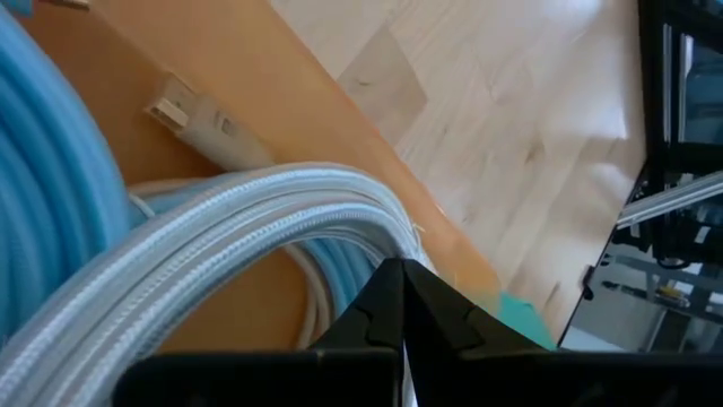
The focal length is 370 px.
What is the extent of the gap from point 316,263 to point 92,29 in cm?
8.9

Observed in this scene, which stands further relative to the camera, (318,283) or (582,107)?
(582,107)

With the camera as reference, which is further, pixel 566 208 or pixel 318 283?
pixel 566 208

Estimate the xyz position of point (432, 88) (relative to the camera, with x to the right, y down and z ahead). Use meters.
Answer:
(0.031, -0.055, 0.170)

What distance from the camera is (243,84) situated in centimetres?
11.5

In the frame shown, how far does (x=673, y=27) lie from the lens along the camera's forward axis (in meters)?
0.386

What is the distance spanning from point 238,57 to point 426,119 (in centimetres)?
9.2

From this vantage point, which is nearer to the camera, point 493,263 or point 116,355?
point 116,355

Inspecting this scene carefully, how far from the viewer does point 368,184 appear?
0.104 metres

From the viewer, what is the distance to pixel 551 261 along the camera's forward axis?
355 mm

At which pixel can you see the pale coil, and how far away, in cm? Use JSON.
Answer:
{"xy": [226, 226], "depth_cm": 7.4}

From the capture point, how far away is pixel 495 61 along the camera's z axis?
204 millimetres

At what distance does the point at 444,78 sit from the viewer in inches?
6.85

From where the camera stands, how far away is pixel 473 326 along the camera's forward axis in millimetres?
66

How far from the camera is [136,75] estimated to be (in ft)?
0.316

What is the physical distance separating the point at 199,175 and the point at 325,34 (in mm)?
63

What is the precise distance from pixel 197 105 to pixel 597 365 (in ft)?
0.342

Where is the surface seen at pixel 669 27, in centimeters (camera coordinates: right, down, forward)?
(32.8, -19.4, 39.1)
